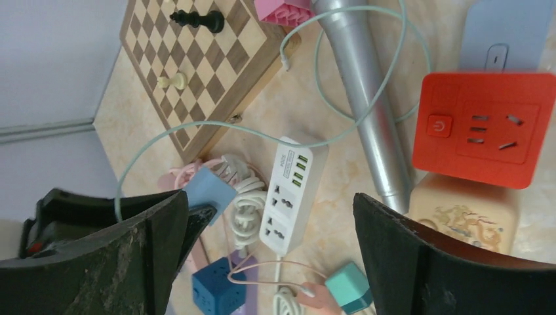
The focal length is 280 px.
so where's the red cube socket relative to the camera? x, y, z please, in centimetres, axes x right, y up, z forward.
[11.0, 2.5, 14.8]
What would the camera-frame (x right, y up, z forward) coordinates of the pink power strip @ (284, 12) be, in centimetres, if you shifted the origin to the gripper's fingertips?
[1.0, 15.4, 10.8]
